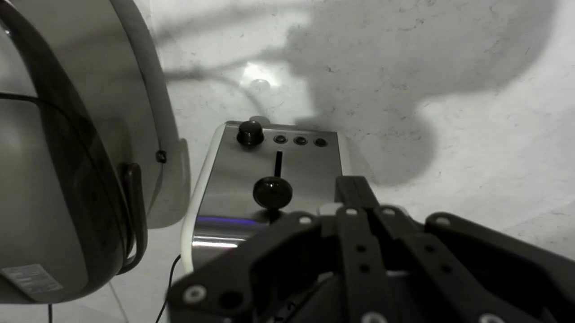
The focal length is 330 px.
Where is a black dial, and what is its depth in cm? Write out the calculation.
Position in the image: (249, 133)
Opposite edges: (246, 120), (252, 146)
Size in the image = √((252 - 246)² + (146 - 120)²) = 27 px
Actual size ≈ 2.9 cm
Distance = focal length · actual size / size in the image = 330 · 2.9 / 27 = 35.4 cm
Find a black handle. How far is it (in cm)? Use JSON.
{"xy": [132, 215], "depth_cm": 32.2}
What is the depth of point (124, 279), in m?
0.671
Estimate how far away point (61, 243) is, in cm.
25.5
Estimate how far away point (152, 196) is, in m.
0.400
